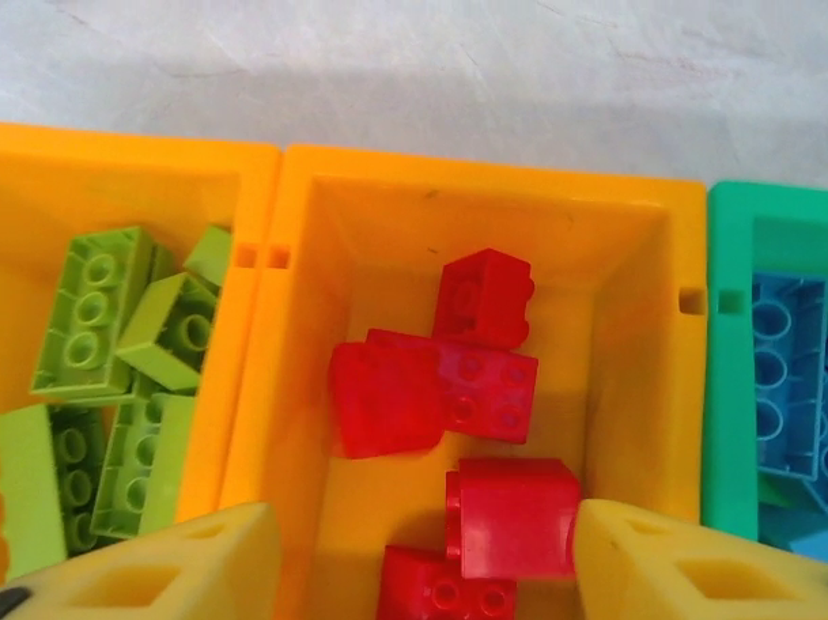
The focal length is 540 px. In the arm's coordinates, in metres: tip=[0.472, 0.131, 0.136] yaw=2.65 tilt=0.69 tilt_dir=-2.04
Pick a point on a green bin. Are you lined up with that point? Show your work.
Green bin: at (729, 408)
Spot straight below the gripper: (431, 487)
Error right in the picture ≈ 0.076 m
Error up in the picture ≈ 0.023 m
Picture right, in the arm's axes = (cos(yaw), sin(yaw)) = (cos(2.65), sin(2.65)) = (-0.882, 0.472)
Picture up, in the arm's axes = (-sin(yaw), cos(yaw)) = (-0.472, -0.882)
Move = error right × picture right + error up × picture up = 0.076 × (-0.882, 0.472) + 0.023 × (-0.472, -0.882) = (-0.078, 0.016) m
Target = tip + move = (0.472, 0.131) + (-0.078, 0.016) = (0.394, 0.147) m
Length of the move = √((-0.078)² + 0.016²) = 0.080 m
Lined up (within 0.02 m)? 0.080 ≥ 0.02, so no
